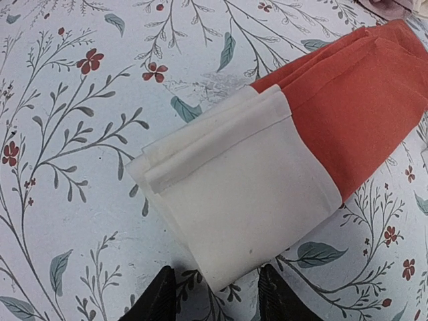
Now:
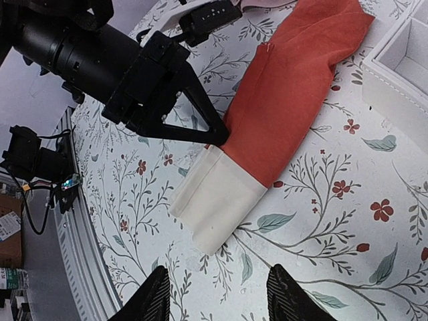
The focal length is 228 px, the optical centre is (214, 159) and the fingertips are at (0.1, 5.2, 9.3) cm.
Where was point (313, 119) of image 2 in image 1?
[394, 147]
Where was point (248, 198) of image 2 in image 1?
[314, 211]
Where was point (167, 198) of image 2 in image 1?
[128, 141]
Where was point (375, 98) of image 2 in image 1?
out of view
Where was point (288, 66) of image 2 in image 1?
[387, 73]
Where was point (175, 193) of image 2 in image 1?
[164, 145]
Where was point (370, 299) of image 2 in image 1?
out of view
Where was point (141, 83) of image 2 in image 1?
out of view
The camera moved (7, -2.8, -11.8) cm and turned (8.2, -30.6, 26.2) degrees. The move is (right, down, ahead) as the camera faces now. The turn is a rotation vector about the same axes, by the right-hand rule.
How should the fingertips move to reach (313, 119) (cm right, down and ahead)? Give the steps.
Same point in image 1: (394, 147)
Lens distortion: too large to triangulate
Estimated depth ≈ 16.5 cm
Right of the camera ≈ 7.7 cm
Down from the camera ≈ -3.1 cm
From the fingertips = (right, down, depth) - fingertips = (7.7, -3.1, 16.5) - (0.1, 5.2, 9.3) = (7.6, -8.3, 7.2) cm
Would the fingertips close on that exact spot? no
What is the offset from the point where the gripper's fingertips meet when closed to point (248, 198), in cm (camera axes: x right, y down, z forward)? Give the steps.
Same point in image 1: (314, 211)
Lens distortion: significant, but it mostly cancels in the depth
Without the rotation = (314, 211) rotated by (-8.2, 30.6, -26.2) degrees = (575, 166)
Shift in x = 575 - 248 = 327 px
Pixels from centre = 575 - 214 = 361 px
Depth = (focal length × move right - pixels from centre × move ahead) / shift = (228 × 7 - 361 × (-11.8)) / 327 = (1596 - (-4259.8)) / 327 = 5855.8 / 327 = 17.9 cm
Right of the camera = (x - centre x) × depth / focal length = (248 - 214) × 17.9 / 228 = 2.7 cm
Down from the camera = (y - centre y) × depth / focal length = (198 - 159) × 17.9 / 228 = 3.1 cm
From the fingertips = (right, down, depth) - fingertips = (2.7, 3.1, 17.9) - (0.1, 5.2, 9.3) = (2.6, -2.1, 8.6) cm
Would the fingertips close on that exact spot? no
